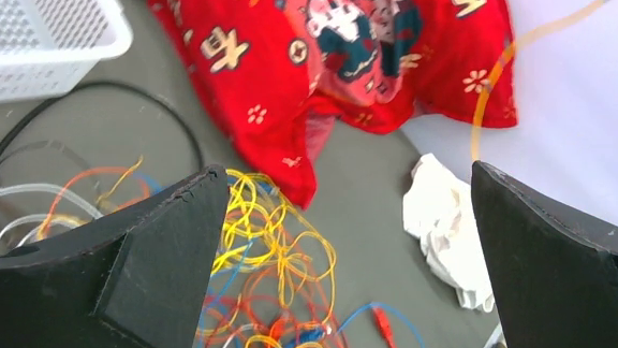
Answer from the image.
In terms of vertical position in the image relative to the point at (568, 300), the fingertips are further up.
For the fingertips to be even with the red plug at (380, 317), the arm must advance 6 centimeters.
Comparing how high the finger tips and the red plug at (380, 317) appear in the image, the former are higher.
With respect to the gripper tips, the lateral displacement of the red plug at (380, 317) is 4 centimeters right.
